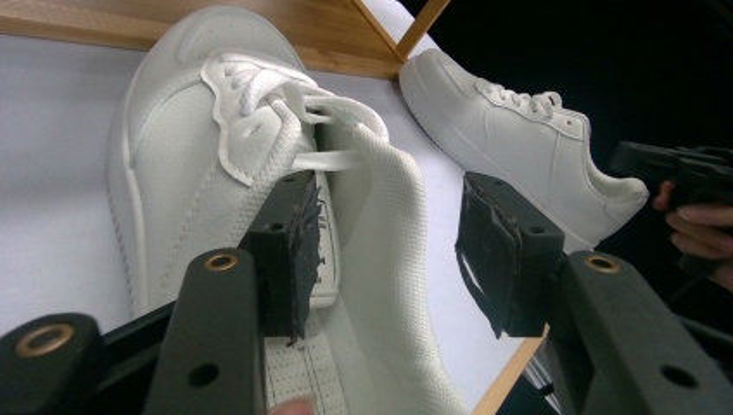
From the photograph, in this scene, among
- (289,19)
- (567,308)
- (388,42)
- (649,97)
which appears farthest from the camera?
(649,97)

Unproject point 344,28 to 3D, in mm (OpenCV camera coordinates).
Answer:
(-25, -208, 434)

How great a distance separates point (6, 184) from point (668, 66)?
4.391ft

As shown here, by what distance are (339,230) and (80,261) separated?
108 mm

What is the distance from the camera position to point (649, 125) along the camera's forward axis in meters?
1.045

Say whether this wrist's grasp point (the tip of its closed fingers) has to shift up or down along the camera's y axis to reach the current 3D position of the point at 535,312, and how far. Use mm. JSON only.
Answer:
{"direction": "down", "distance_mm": 22}

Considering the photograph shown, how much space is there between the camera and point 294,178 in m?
0.099

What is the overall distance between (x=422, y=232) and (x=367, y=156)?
0.036m

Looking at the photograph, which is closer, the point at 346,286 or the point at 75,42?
the point at 346,286

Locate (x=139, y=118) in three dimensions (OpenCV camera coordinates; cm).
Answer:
(-9.9, -3.9, 16.2)

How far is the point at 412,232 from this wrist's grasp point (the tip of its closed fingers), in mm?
21

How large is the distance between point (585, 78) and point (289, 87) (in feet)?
4.083

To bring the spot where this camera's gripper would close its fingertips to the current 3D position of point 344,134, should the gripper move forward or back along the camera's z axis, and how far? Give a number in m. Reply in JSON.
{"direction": "forward", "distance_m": 0.044}

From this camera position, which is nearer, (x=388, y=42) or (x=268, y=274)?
(x=268, y=274)

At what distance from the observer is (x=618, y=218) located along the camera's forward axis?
0.373 m

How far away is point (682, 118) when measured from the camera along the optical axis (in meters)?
1.006

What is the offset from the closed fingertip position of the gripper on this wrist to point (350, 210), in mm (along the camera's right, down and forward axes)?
(-17, -1, 50)

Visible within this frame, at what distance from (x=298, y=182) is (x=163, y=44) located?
148 millimetres

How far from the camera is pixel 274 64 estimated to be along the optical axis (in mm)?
182

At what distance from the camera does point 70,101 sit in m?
0.192

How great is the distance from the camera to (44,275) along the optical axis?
0.471ft

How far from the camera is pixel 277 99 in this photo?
0.411 ft

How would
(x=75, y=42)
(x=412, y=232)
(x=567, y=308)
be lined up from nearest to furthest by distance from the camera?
(x=567, y=308), (x=412, y=232), (x=75, y=42)

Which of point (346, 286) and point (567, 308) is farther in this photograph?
point (346, 286)

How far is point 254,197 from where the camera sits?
99 millimetres

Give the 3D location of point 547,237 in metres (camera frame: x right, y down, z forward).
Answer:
(0.038, 0.006, 0.079)

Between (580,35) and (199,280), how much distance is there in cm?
133.4
